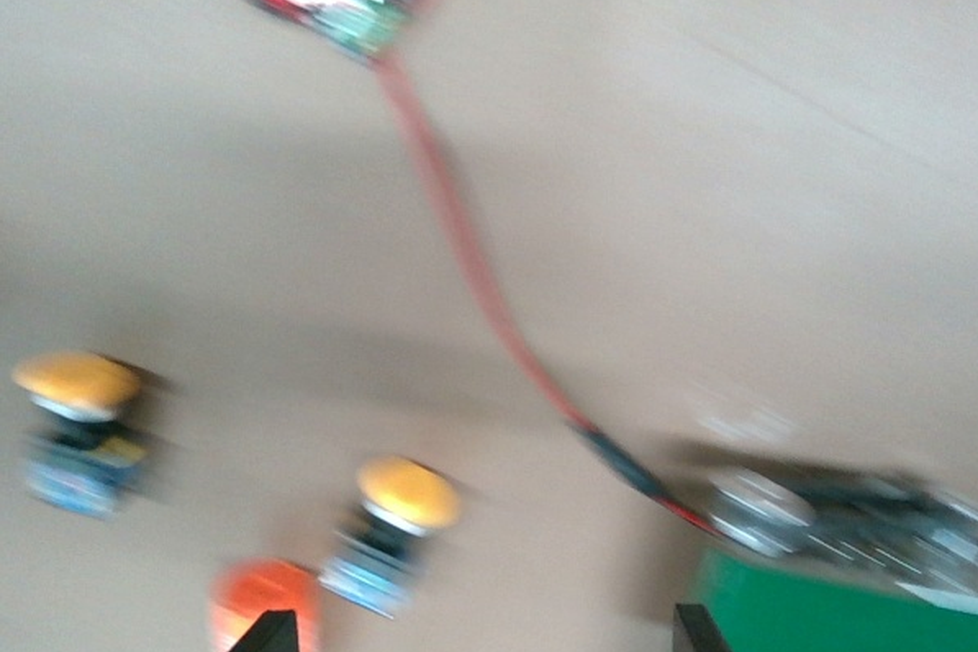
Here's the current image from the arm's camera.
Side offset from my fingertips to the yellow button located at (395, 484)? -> Left by 0.056 meters.
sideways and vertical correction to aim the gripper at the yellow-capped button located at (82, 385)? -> Left by 0.207 meters, up by 0.047 meters.
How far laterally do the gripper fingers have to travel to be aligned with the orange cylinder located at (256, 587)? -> Left by 0.140 meters.
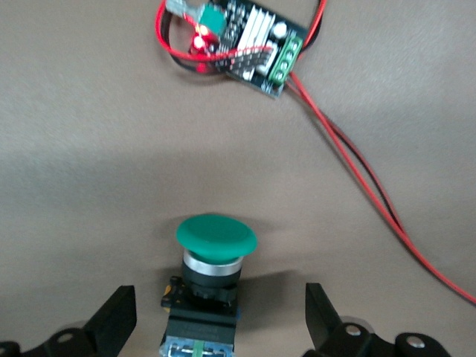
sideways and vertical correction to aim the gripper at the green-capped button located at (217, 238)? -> Left by 0.000 meters, up by 0.039 meters.
